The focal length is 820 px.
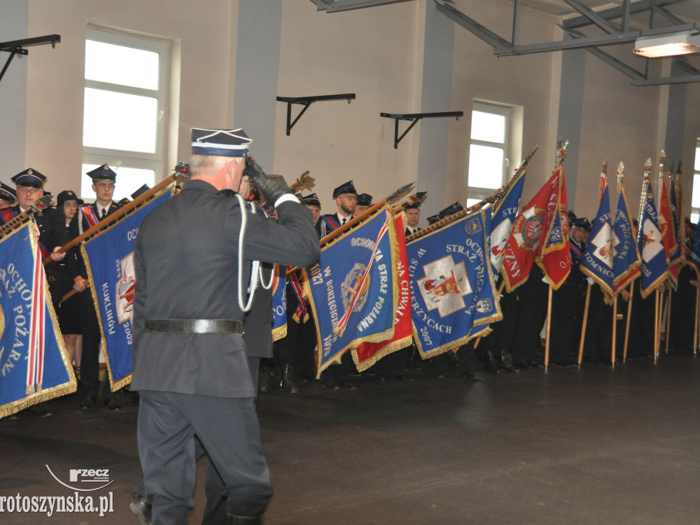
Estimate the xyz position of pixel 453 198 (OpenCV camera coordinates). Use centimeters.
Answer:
(122, -76, 971)

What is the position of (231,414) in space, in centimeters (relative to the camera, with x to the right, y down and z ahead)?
(-35, 45, 241)

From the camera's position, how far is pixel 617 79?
38.0 ft

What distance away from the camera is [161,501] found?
8.04 ft

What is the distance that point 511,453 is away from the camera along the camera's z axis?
4.61m

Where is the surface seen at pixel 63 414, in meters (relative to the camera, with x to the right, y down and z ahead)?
(-1.81, 0.96, 5.15)

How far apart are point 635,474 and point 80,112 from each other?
518 cm

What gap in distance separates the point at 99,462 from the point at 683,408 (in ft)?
14.4

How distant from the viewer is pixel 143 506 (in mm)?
2778

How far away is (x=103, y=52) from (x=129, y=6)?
46 centimetres

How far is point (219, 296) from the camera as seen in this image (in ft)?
8.02

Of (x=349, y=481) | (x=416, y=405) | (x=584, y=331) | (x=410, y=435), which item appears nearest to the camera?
(x=349, y=481)

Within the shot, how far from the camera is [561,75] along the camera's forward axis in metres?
10.8

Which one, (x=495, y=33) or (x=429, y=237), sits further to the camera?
(x=495, y=33)

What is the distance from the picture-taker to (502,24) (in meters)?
10.1

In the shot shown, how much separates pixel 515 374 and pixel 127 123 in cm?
425

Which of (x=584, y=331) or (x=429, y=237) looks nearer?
(x=429, y=237)

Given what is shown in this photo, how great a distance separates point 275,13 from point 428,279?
3.20 meters

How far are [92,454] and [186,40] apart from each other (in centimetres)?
450

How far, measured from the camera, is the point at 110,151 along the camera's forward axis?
7348mm

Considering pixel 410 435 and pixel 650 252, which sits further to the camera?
pixel 650 252

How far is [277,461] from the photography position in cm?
428

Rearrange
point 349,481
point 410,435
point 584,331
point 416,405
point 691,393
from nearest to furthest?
point 349,481
point 410,435
point 416,405
point 691,393
point 584,331
